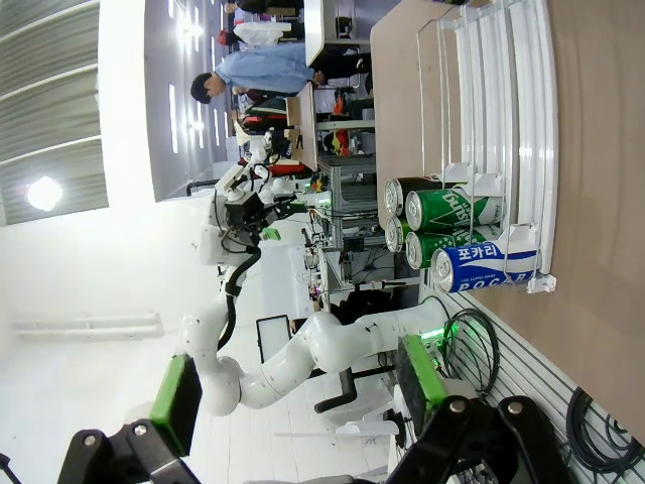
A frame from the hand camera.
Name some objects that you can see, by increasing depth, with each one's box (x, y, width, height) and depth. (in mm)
blue and white can: [431, 241, 106, 51], 385 mm
green can: [405, 187, 98, 46], 446 mm
white wire rack: [417, 0, 141, 293], 452 mm
green can: [406, 225, 96, 44], 460 mm
black and green can: [384, 177, 71, 39], 510 mm
green can: [385, 216, 25, 36], 530 mm

